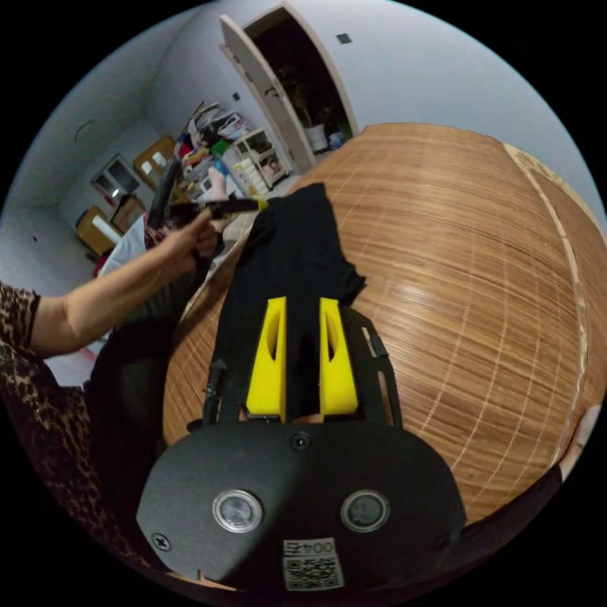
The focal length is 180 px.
[request] How distant is pixel (195, 298) from pixel (168, 365), in centimetres? Format: JSON
[reply] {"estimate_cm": 30.7}
[request] Verify: pixel (387, 277) has smaller depth from the camera than pixel (176, 375). Format: JSON
[reply] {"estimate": true}
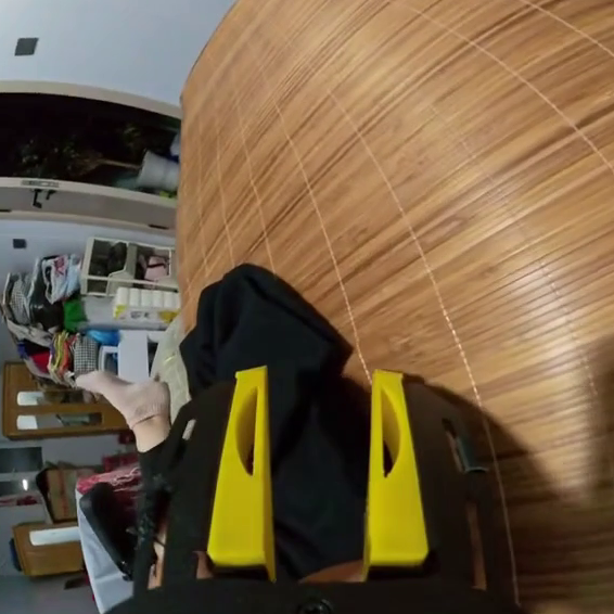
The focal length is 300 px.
[request] How distant is pixel (52, 320) from pixel (61, 356), in centimetres? Format: JSON
[reply] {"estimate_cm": 50.2}
[request] Verify: pixel (63, 409) has smaller depth from the camera than pixel (66, 323). Format: JSON
[reply] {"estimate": false}
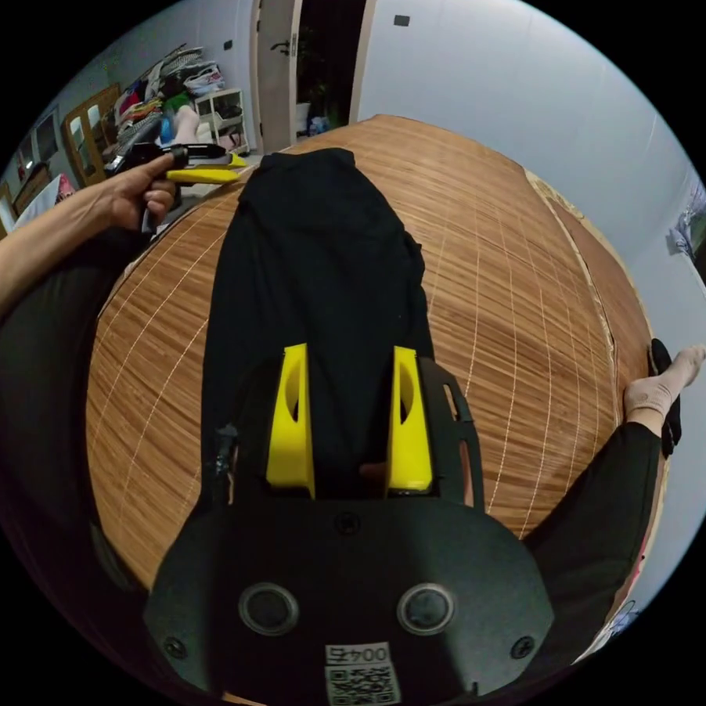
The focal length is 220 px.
[request] How distant is pixel (433, 219) from pixel (160, 381), in centimetres? Format: JSON
[reply] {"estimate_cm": 69.2}
[request] Verify: pixel (239, 296) has smaller depth from the camera than pixel (433, 219). Format: JSON
[reply] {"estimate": true}
